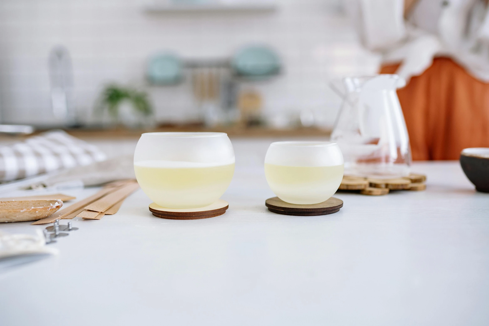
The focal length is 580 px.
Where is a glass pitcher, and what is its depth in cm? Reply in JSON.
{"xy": [371, 127], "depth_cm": 83.1}
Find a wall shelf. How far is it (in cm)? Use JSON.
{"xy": [211, 8], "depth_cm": 274.3}
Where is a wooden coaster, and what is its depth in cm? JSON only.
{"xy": [189, 212], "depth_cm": 65.5}
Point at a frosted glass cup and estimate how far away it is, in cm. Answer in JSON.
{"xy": [184, 167], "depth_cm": 63.9}
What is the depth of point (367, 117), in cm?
83.5
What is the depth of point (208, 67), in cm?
291.6
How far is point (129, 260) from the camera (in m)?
0.540
